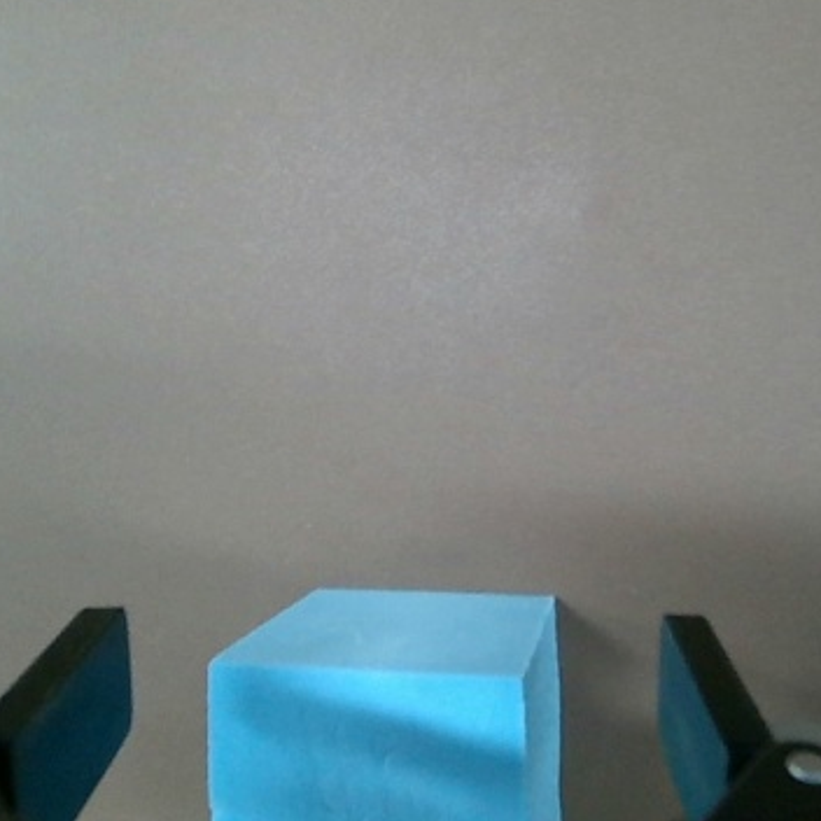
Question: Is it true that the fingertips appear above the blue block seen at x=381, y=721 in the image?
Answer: Yes.

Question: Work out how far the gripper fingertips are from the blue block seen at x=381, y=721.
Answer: 0.016 m.

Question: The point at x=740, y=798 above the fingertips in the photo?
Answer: No.

